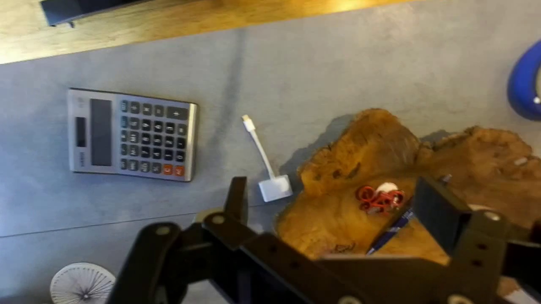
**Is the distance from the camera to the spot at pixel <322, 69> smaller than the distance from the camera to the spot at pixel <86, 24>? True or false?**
true

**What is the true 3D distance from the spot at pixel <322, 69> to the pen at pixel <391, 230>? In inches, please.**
8.5

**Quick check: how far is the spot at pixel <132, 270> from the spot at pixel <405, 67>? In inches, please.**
14.0

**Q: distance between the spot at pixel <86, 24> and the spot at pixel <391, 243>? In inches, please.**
51.8

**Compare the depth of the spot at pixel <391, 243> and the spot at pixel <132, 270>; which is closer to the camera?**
spot at pixel <132, 270>

